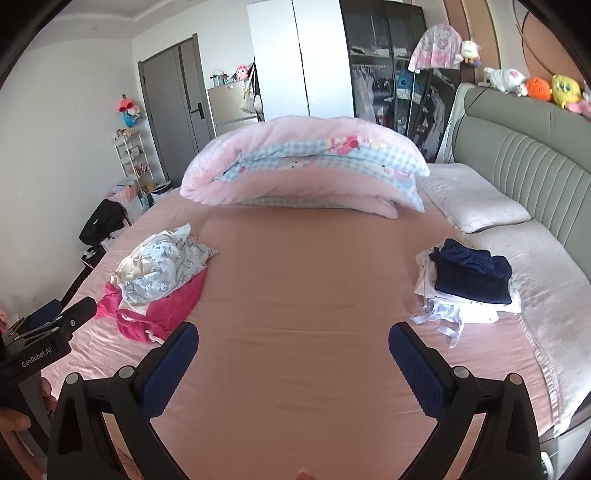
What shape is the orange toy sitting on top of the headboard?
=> Roughly round
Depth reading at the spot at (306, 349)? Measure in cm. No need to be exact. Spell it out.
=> Forty centimetres.
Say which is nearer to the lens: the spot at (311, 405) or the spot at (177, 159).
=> The spot at (311, 405).
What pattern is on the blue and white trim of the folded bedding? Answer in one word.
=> Checked
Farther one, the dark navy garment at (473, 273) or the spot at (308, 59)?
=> The spot at (308, 59).
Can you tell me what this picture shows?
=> A bedroom seen past black gripper jaws, with piles of clothes and a folded quilt on a pink-sheeted bed, and a wardrobe and a grey door behind it.
